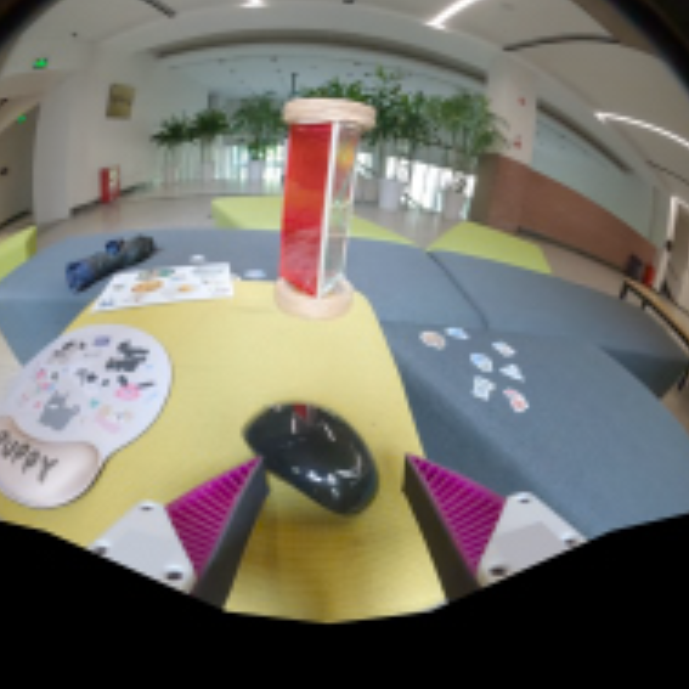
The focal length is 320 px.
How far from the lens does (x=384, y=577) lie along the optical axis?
146 millimetres

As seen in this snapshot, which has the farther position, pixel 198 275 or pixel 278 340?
pixel 198 275

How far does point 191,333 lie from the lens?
322 mm

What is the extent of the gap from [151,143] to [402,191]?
4.886 meters

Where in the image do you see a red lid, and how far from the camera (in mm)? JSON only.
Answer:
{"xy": [322, 205], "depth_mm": 310}

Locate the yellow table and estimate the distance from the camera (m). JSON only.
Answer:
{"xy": [286, 359], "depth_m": 0.311}

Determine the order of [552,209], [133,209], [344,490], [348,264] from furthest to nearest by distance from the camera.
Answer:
[552,209]
[133,209]
[348,264]
[344,490]

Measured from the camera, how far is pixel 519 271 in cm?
90.4

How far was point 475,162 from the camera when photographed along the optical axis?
3970 mm

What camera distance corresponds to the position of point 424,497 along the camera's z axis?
4.61 inches

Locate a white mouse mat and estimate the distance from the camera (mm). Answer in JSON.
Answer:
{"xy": [85, 395], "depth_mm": 211}

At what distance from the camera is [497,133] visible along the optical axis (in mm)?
3166

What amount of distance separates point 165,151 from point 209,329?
656.7 centimetres

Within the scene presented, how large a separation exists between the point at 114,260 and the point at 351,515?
2.159 feet

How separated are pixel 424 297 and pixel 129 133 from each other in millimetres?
6042

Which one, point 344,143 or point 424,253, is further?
point 424,253

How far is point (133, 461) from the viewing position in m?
0.181

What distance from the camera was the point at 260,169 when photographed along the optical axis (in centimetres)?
494.6

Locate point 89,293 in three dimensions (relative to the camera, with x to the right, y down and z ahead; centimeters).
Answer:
(-50.0, -9.7, 47.0)

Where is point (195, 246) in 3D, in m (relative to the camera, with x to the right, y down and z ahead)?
(-0.366, -0.241, 0.698)

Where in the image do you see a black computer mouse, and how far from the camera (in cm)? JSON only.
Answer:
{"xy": [311, 461], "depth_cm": 18.7}
